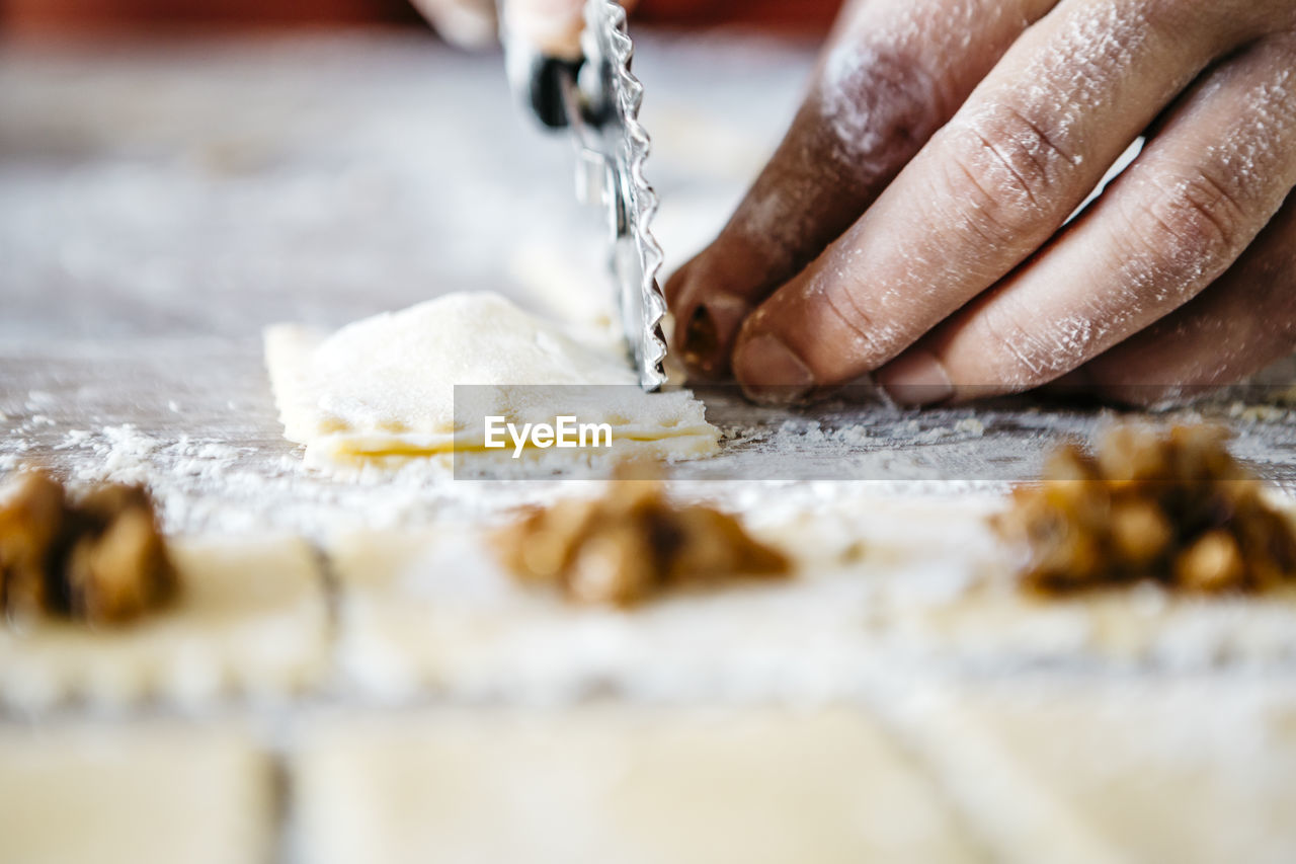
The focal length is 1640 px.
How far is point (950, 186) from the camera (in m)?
0.24
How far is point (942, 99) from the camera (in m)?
0.27
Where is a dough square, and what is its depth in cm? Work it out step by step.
Pixel: (579, 646)
Edge pixels: (338, 615), (867, 650)
Size in the image = sqrt((867 - 338)^2 + (650 - 615)^2) = 530 px
Real size: about 6.0 cm
Depth = focal length * real size / size in the image = 1640 * 6.0 / 530 = 18.6 cm
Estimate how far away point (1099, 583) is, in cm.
19.3
